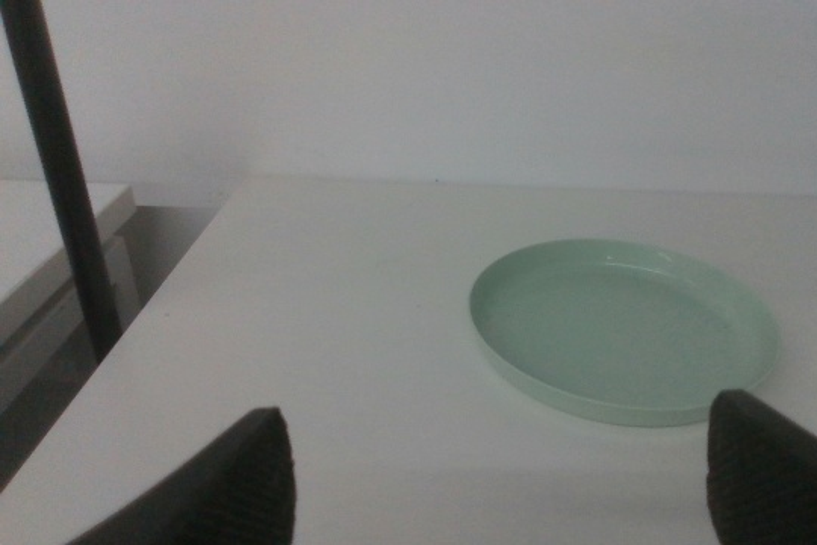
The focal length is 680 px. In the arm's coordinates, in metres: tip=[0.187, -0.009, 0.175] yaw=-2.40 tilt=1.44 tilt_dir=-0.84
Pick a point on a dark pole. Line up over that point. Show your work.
Dark pole: pixel (68, 180)
Spot straight below the gripper: below the picture
Error right in the picture ≈ -0.224 m
Error up in the picture ≈ 0.265 m
Picture right, in the arm's axes = (cos(yaw), sin(yaw)) = (cos(-2.40), sin(-2.40)) = (-0.737, -0.675)
Picture up, in the arm's axes = (-sin(yaw), cos(yaw)) = (0.675, -0.737)
Move = error right × picture right + error up × picture up = -0.224 × (-0.737, -0.675) + 0.265 × (0.675, -0.737) = (0.344, -0.044) m
Target = tip + move = (0.187, -0.009) + (0.344, -0.044) = (0.531, -0.053) m
Length of the move = √(0.344² + (-0.044)²) = 0.347 m
Lined up before the move (within 0.02 m)? 0.347 ≥ 0.02, so no
